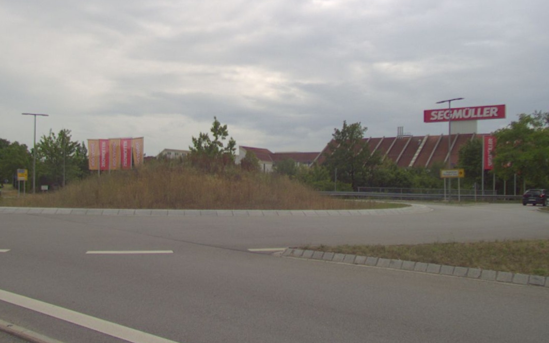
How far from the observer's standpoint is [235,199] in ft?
72.1

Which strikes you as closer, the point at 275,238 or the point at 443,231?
the point at 275,238

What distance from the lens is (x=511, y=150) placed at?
62893 millimetres

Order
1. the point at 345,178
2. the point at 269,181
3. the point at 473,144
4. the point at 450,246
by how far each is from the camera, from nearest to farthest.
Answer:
the point at 450,246 → the point at 269,181 → the point at 345,178 → the point at 473,144

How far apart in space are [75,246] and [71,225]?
3.97m

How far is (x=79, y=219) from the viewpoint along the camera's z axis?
49.2ft

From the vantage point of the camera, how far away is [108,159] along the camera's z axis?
67.0m

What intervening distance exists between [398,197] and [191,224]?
38721mm

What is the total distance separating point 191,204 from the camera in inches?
820

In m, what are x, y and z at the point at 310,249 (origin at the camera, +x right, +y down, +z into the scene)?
(0.65, 1.46, 10.03)

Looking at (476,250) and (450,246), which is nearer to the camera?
(476,250)

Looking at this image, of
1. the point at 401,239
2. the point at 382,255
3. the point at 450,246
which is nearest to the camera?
the point at 382,255

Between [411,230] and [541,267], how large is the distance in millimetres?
6726

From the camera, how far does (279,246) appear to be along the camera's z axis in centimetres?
1049

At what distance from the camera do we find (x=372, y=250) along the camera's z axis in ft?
33.4

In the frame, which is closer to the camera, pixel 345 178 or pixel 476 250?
pixel 476 250

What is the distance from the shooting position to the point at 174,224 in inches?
548

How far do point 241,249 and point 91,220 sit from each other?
22.4 feet

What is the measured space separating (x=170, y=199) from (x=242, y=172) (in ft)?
21.8

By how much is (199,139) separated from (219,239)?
50.5 meters

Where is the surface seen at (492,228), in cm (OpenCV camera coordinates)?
(666, 169, 1688)

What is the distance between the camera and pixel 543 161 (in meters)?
63.6

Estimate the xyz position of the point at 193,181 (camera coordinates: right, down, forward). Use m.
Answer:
(-3.52, 0.42, 21.99)
